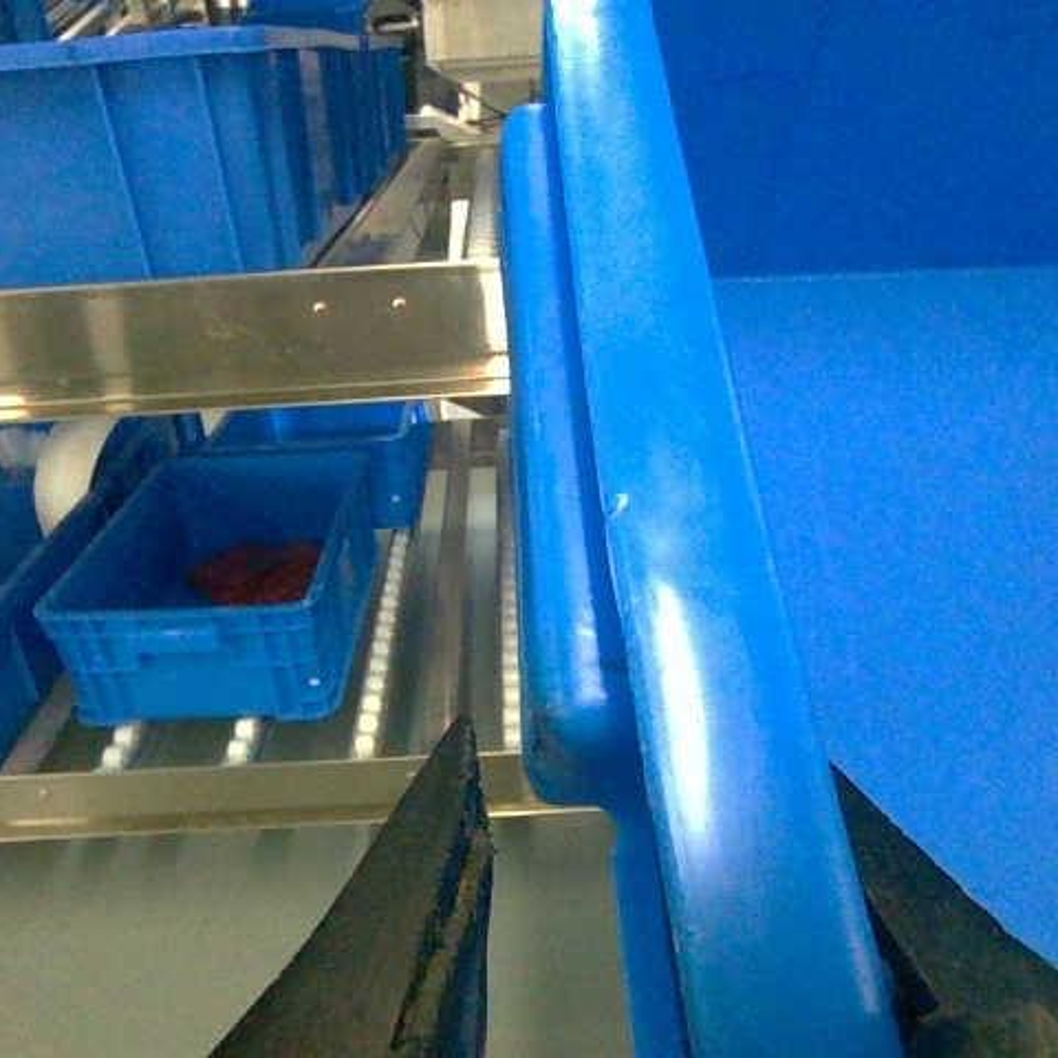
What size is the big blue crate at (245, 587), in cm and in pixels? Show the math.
True size ≈ 39.9 cm
Endpoints: (48, 594), (370, 583)
Size in the image = sqrt((370 - 48)^2 + (594 - 583)^2) = 322 px
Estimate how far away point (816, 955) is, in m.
0.066
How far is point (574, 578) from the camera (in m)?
0.091
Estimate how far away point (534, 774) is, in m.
0.094
